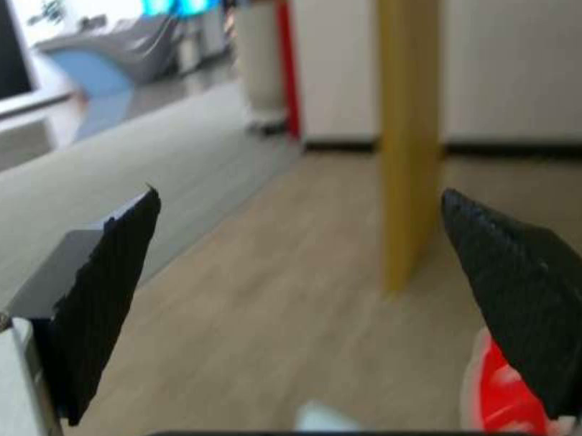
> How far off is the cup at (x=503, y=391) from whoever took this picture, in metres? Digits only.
0.42
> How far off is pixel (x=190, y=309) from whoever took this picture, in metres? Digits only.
0.71
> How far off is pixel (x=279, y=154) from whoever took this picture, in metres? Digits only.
1.36
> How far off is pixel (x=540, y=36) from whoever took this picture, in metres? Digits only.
0.91
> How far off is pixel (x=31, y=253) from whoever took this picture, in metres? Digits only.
1.02
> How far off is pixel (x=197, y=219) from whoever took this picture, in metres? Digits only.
1.03
